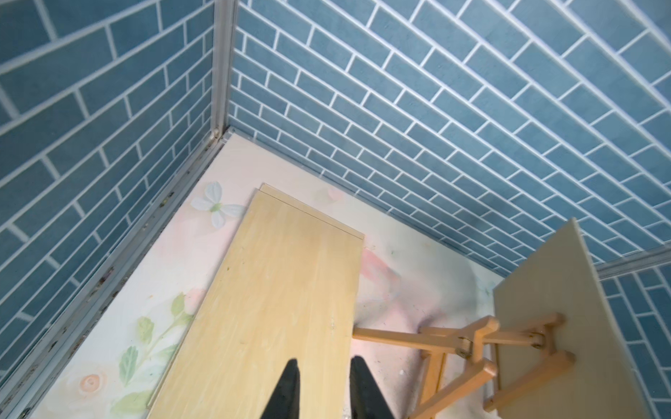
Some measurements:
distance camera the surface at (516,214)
Close to 70.9 cm.
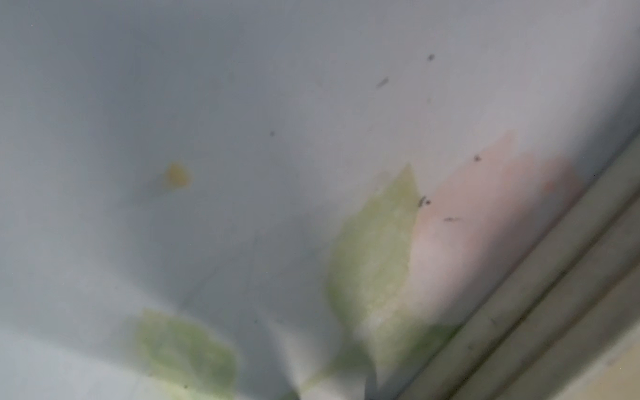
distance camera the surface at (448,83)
Close to 5.6 cm.
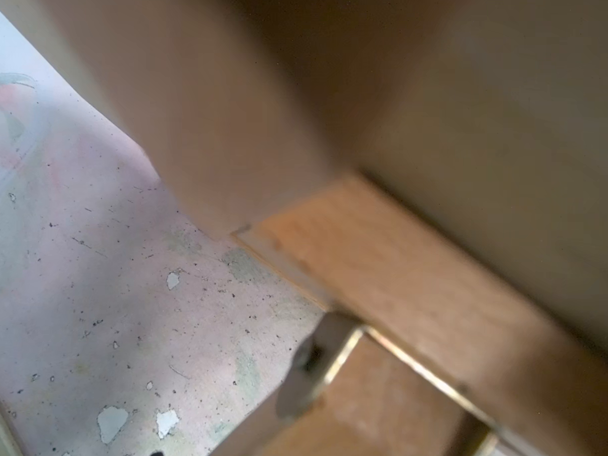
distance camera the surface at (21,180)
Close to 22.6 cm.
